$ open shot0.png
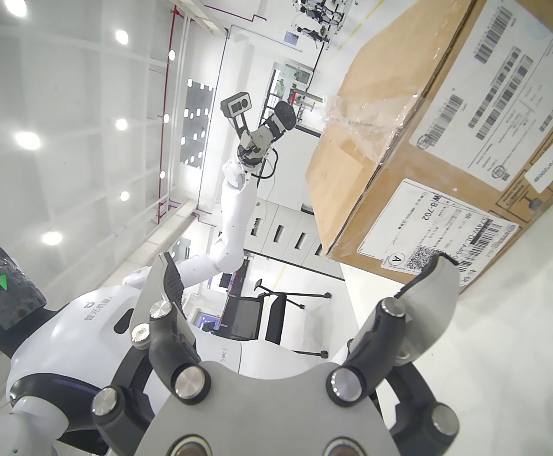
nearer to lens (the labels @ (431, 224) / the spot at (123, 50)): the labels @ (431, 224)
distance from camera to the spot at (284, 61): 4.16 m
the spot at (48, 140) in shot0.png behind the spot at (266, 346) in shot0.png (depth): 2.28 m
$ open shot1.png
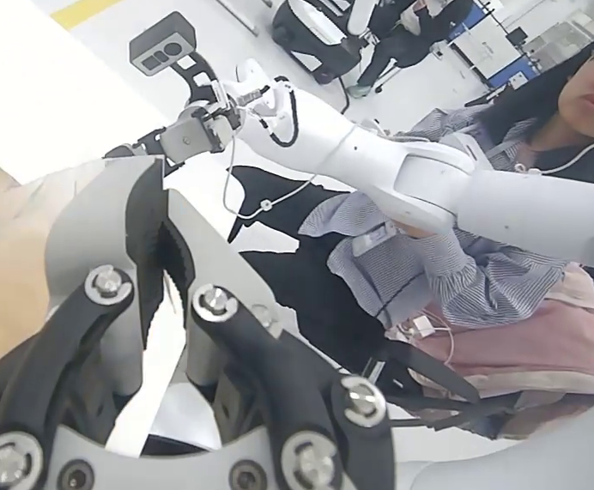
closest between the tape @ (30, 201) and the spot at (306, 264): the tape @ (30, 201)
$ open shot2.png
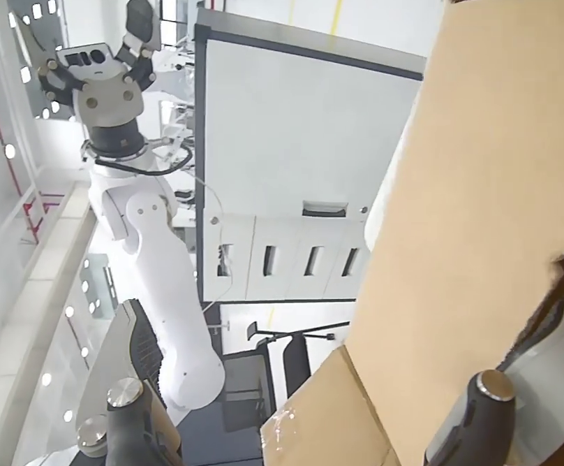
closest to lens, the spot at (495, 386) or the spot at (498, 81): the spot at (495, 386)
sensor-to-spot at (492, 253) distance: 0.13 m
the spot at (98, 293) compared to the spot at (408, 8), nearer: the spot at (408, 8)
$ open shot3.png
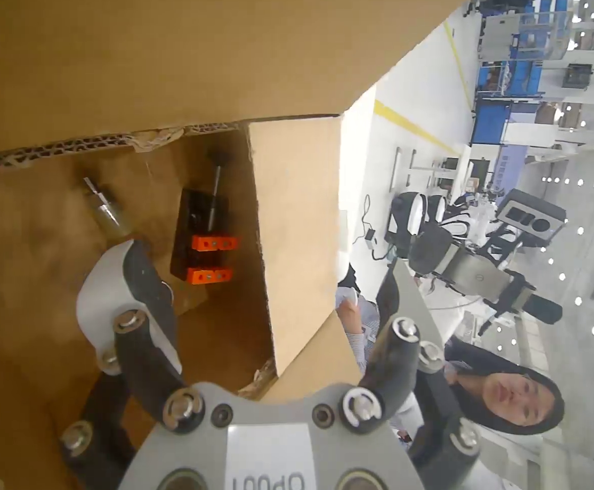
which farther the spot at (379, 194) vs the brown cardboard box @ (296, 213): the spot at (379, 194)
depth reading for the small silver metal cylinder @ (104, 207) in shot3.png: 0.21 m
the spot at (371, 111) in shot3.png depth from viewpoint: 0.63 m
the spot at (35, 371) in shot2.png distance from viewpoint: 4.27 m
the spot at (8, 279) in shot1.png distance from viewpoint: 0.26 m
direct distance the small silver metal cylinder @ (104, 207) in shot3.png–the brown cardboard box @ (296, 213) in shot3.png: 0.18 m
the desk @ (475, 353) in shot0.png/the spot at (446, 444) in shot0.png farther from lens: the desk @ (475, 353) in shot0.png
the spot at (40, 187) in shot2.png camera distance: 5.03 m
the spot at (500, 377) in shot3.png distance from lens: 0.71 m
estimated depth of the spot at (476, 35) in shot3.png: 4.87 m
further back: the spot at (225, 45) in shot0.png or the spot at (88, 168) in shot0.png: the spot at (225, 45) in shot0.png
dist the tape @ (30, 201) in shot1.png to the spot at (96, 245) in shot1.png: 0.27 m
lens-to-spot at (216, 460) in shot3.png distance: 0.05 m
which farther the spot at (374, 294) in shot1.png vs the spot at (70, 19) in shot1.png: the spot at (70, 19) in shot1.png
